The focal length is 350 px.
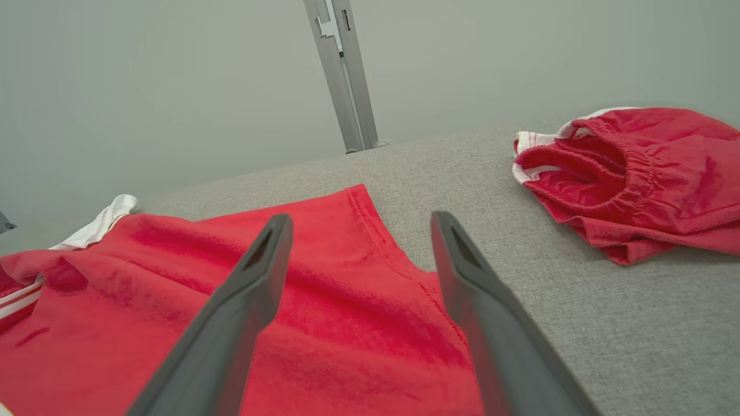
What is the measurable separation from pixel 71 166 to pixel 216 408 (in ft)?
3.29

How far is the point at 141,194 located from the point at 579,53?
99.6cm

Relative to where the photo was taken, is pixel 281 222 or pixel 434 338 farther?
pixel 434 338

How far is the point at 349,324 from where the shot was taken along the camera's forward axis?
0.22 metres

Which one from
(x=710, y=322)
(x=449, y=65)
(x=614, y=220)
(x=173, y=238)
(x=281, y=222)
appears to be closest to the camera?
(x=281, y=222)

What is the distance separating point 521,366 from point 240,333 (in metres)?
0.05

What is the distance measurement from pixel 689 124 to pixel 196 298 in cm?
41.8

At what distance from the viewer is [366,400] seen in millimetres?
182

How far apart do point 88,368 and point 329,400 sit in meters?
0.19

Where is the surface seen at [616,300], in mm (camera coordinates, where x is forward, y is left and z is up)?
(210, -143, -54)

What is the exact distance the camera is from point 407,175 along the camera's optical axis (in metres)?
0.36

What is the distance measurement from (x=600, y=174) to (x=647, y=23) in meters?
0.58

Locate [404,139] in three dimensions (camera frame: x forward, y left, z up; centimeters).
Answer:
(75.0, -7.3, 14.8)

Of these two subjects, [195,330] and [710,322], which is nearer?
[195,330]

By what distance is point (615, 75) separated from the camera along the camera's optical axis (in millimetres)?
674

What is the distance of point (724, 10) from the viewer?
604mm

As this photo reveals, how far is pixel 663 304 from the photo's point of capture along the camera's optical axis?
203 millimetres

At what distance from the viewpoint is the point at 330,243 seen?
0.876ft

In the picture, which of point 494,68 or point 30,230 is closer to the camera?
point 30,230

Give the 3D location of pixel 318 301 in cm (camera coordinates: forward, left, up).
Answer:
(23.8, 3.5, -6.3)

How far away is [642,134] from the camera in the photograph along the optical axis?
299 millimetres

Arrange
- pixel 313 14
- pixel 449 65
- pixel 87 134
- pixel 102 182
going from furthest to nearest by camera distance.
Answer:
pixel 102 182 > pixel 87 134 > pixel 449 65 > pixel 313 14

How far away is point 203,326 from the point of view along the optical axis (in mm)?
68
